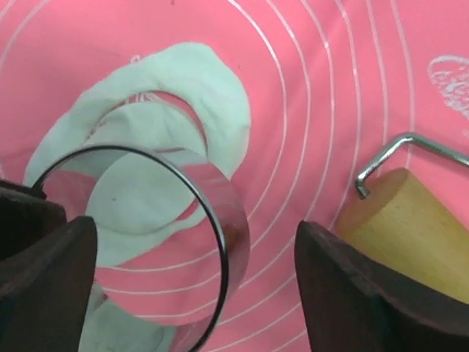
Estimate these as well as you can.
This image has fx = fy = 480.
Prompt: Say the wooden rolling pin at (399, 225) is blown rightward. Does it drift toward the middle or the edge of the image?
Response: The edge

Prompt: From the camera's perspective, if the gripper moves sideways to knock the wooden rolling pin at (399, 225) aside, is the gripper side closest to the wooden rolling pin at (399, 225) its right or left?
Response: Right

